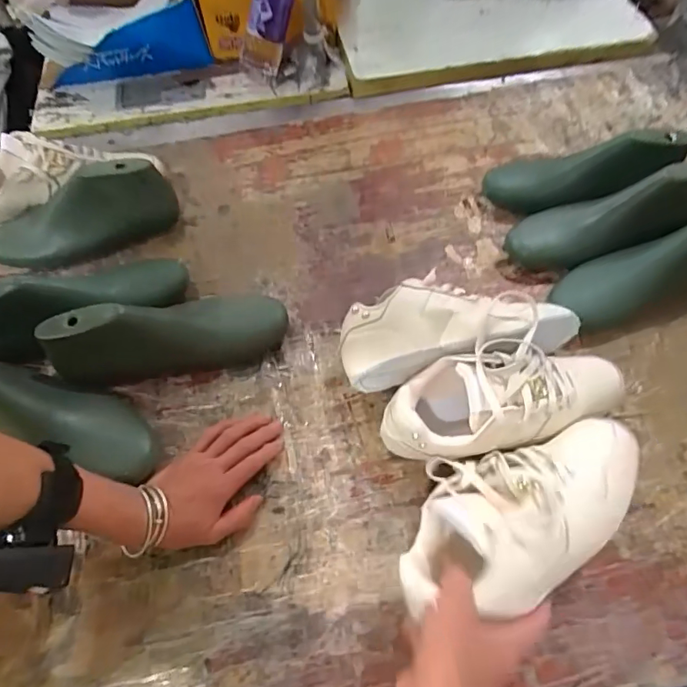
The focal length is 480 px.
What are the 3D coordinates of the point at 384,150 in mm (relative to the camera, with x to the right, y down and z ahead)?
(61, -294, 719)

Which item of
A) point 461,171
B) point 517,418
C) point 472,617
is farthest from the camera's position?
point 461,171

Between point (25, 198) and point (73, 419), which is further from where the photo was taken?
point (25, 198)

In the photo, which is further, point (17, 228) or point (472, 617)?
point (17, 228)

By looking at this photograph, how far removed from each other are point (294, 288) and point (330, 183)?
0.189 m

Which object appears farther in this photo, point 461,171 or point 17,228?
point 461,171

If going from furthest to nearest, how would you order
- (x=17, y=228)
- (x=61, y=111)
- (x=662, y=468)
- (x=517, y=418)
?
(x=61, y=111) → (x=17, y=228) → (x=662, y=468) → (x=517, y=418)

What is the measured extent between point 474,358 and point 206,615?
13.73 inches

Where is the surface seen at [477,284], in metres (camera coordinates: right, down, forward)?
(0.170, -0.077, 0.614)

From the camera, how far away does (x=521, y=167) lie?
0.650 metres

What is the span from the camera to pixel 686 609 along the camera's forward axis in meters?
0.449

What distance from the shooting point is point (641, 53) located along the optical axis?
2.661ft

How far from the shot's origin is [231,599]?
45.0 centimetres

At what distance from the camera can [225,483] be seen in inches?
18.49

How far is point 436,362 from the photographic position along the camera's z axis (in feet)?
1.582

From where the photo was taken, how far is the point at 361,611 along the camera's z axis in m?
0.449

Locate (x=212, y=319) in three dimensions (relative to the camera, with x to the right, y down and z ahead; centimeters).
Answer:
(-14.9, -2.8, 53.5)

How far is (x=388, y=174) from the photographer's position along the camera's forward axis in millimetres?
693

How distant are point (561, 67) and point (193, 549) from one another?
89.3 cm

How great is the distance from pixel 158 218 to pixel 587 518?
1.971ft

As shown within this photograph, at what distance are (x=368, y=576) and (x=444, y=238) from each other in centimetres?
42.4

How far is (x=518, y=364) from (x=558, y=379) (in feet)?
0.169

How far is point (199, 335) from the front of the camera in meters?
0.535
